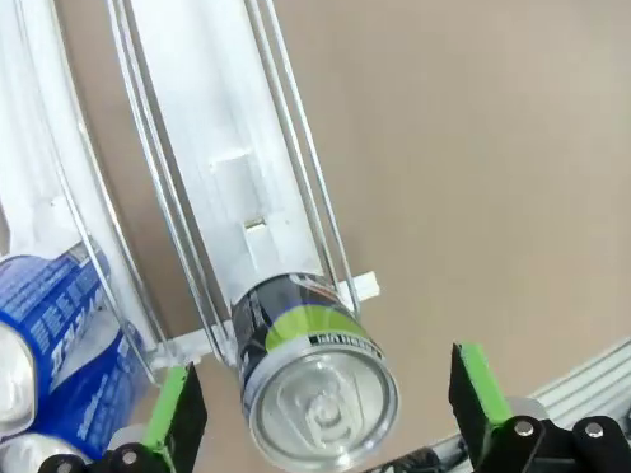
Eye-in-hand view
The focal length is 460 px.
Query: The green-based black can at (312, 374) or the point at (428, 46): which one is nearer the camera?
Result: The green-based black can at (312, 374).
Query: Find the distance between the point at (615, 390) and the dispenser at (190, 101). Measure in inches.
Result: Roughly 28.0 in.
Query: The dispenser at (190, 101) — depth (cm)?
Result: Roughly 25.4 cm.
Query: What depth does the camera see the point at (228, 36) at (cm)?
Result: Roughly 25.1 cm.
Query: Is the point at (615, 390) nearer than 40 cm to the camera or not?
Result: No.
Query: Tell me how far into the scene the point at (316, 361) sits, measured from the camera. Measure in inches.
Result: Roughly 5.8 in.
